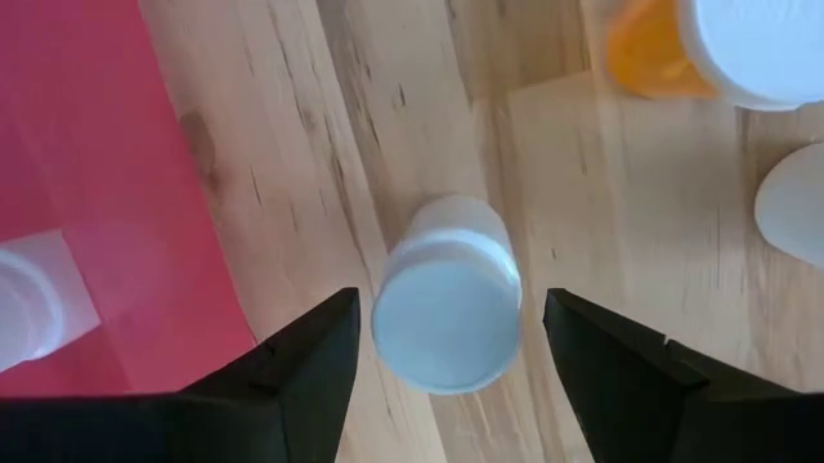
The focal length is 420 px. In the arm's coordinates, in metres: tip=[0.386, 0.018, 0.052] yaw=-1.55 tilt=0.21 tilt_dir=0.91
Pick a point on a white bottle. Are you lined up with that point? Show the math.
White bottle: pixel (447, 309)
Where the gripper would land: (460, 302)
Gap right in the picture: about -0.003 m
Gap up in the picture: about 0.003 m
Picture right, in the arm's axes = (cos(yaw), sin(yaw)) = (cos(-1.55), sin(-1.55)) = (0.021, -1.000)
Picture up, in the arm's axes = (-sin(yaw), cos(yaw)) = (1.000, 0.021)
Move = gap right * picture right + gap up * picture up = -0.003 * (0.021, -1.000) + 0.003 * (1.000, 0.021) = (0.003, 0.003) m
Target = tip + move = (0.386, 0.018) + (0.003, 0.003) = (0.389, 0.021) m
Length of the move = sqrt(0.003^2 + 0.003^2) = 0.004 m
Lined up (within 0.02 m)? 0.004 < 0.02, so yes
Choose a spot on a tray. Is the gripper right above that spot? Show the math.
Tray: pixel (90, 167)
Where the gripper would land: (460, 302)
Gap right in the picture: about -0.105 m
Gap up in the picture: about 0.033 m
Picture right, in the arm's axes = (cos(yaw), sin(yaw)) = (cos(-1.55), sin(-1.55)) = (0.021, -1.000)
Picture up, in the arm's axes = (-sin(yaw), cos(yaw)) = (1.000, 0.021)
Move = gap right * picture right + gap up * picture up = -0.105 * (0.021, -1.000) + 0.033 * (1.000, 0.021) = (0.031, 0.106) m
Target = tip + move = (0.386, 0.018) + (0.031, 0.106) = (0.417, 0.124) m
Length of the move = sqrt(0.031^2 + 0.106^2) = 0.110 m
Lined up (within 0.02 m)? 0.110 >= 0.02, so no
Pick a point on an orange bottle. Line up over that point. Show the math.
Orange bottle: pixel (657, 52)
Where the gripper would land: (460, 302)
Gap right in the picture: about 0.052 m
Gap up in the picture: about 0.066 m
Picture right, in the arm's axes = (cos(yaw), sin(yaw)) = (cos(-1.55), sin(-1.55)) = (0.021, -1.000)
Picture up, in the arm's axes = (-sin(yaw), cos(yaw)) = (1.000, 0.021)
Move = gap right * picture right + gap up * picture up = 0.052 * (0.021, -1.000) + 0.066 * (1.000, 0.021) = (0.067, -0.051) m
Target = tip + move = (0.386, 0.018) + (0.067, -0.051) = (0.453, -0.033) m
Length of the move = sqrt(0.067^2 + (-0.051)^2) = 0.084 m
Lined up before the move (within 0.02 m)? 0.084 >= 0.02, so no
